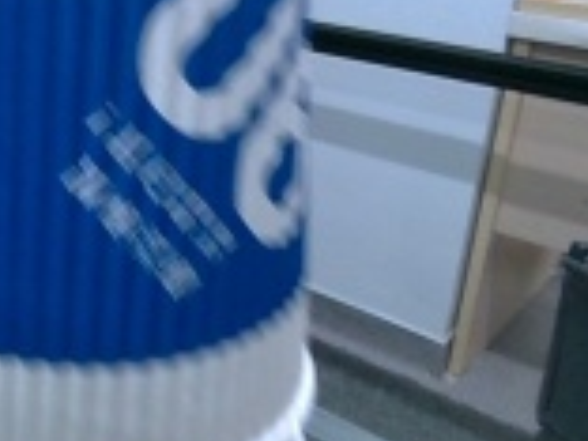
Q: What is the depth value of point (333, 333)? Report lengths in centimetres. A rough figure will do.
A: 184 cm.
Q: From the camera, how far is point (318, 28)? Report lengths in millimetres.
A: 1272 mm.
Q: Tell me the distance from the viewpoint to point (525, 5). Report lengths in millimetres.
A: 1421 mm.
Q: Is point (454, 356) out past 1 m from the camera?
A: Yes.
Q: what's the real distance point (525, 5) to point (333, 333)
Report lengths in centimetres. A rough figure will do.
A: 78 cm.
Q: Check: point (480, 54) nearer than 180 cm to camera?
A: Yes.
